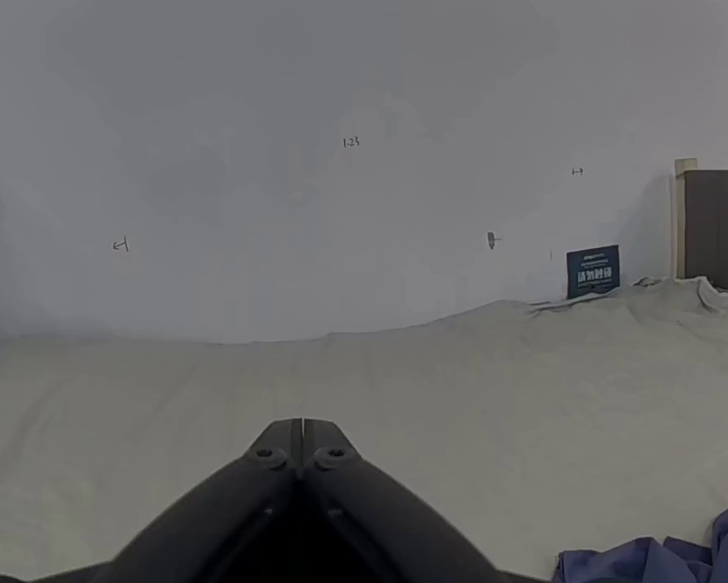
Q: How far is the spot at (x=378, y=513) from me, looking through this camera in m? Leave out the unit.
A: 0.078
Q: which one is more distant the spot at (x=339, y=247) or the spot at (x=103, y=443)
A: spot at (x=339, y=247)
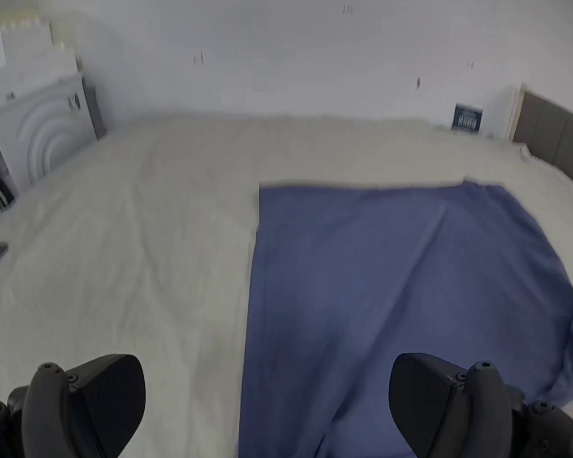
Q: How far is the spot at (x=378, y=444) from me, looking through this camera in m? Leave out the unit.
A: 0.172
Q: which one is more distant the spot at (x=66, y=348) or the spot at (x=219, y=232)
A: spot at (x=219, y=232)
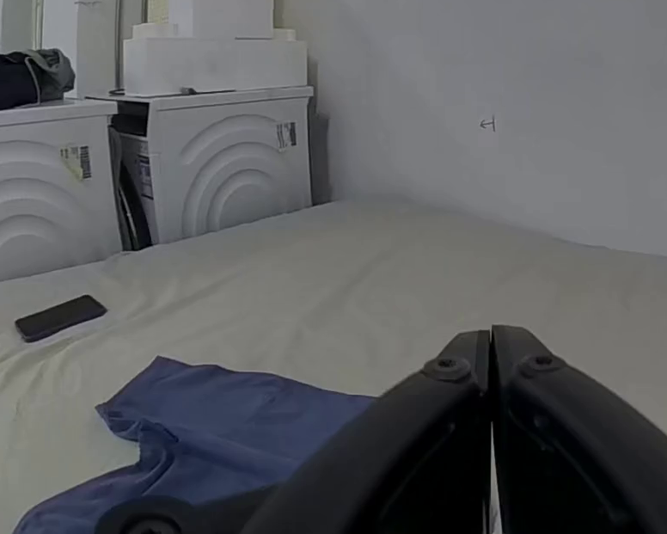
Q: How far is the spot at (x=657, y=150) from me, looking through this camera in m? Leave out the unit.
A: 0.924
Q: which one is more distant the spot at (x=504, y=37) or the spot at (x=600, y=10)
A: spot at (x=504, y=37)
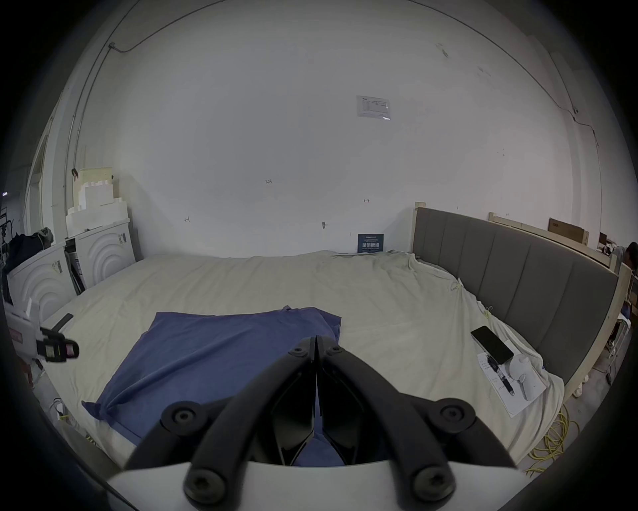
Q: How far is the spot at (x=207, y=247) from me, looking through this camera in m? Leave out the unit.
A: 1.215
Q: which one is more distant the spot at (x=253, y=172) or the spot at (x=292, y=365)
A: spot at (x=253, y=172)
